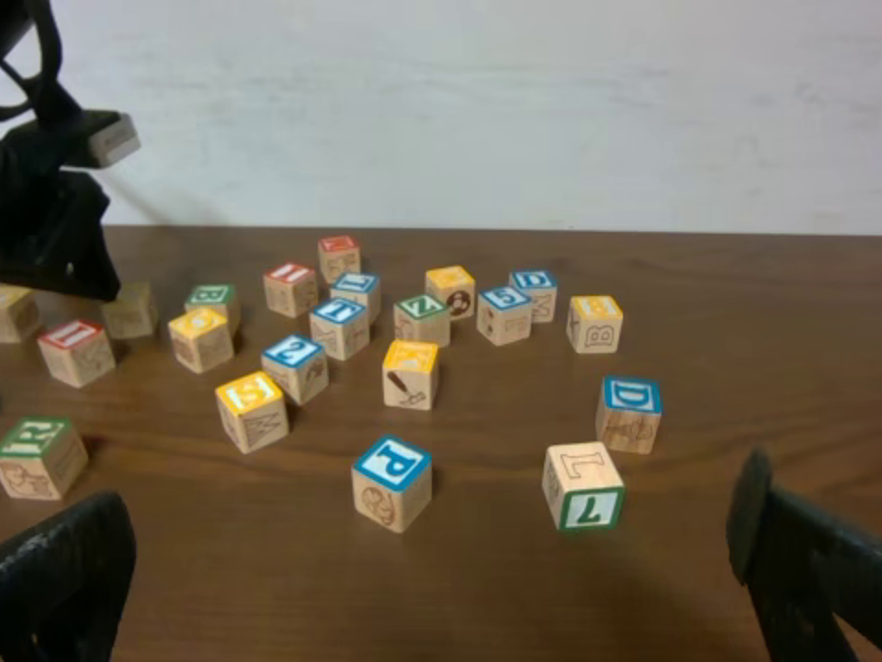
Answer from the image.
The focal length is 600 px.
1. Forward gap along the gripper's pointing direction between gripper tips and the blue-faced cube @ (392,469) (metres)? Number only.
0.162
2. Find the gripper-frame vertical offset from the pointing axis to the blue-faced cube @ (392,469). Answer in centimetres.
down 11.0
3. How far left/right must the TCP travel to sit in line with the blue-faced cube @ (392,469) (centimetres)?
left 1.7
